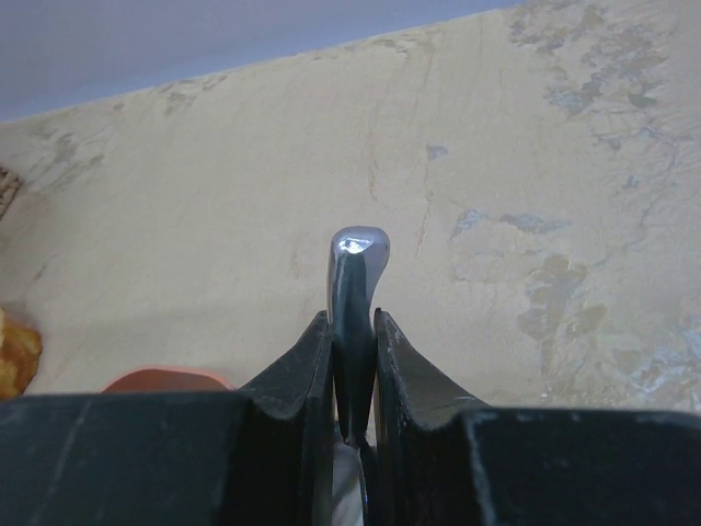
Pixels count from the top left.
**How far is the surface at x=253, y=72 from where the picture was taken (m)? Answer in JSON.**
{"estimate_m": 0.441}

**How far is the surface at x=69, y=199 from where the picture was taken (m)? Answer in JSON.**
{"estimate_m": 0.393}

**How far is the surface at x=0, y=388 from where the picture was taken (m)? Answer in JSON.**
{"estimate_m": 0.278}

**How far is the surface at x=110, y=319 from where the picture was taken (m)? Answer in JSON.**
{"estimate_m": 0.310}

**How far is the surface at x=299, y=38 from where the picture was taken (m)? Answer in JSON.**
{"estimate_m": 0.448}

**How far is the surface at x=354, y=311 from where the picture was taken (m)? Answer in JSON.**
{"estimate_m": 0.113}

